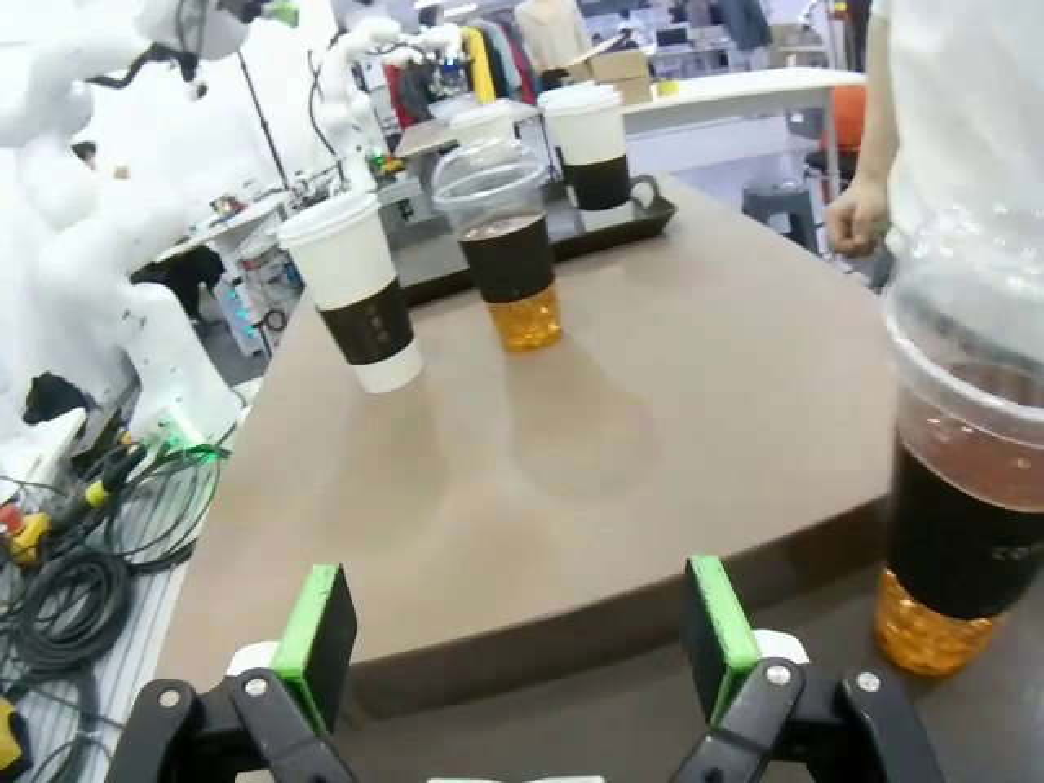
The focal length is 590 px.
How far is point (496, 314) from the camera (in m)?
0.49
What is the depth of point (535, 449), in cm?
39.4
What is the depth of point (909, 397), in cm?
14.6
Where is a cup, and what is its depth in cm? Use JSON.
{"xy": [335, 243], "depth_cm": 42.8}
